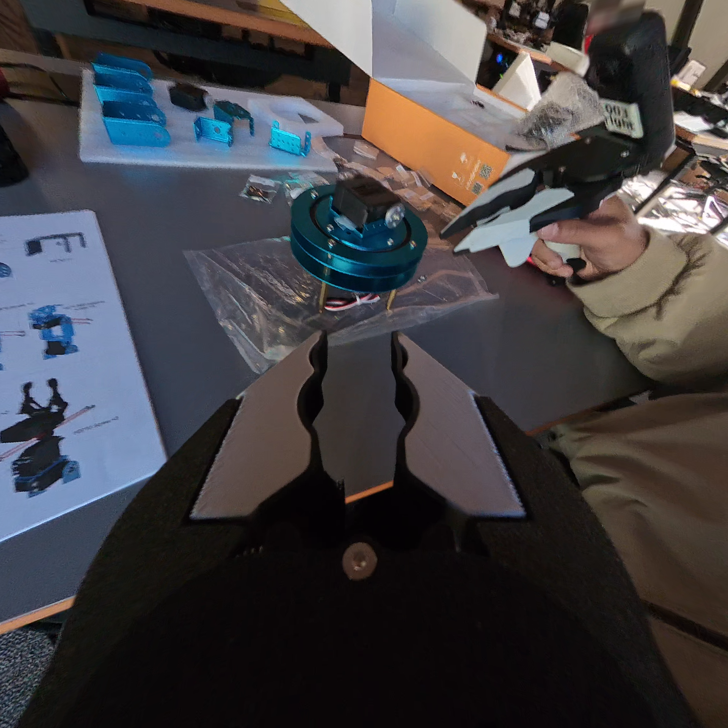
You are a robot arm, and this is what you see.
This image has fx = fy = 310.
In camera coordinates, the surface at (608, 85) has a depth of 23 centimeters.
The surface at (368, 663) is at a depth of 4 centimeters.
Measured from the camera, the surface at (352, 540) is 20 centimeters away.
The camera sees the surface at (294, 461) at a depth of 7 centimeters.
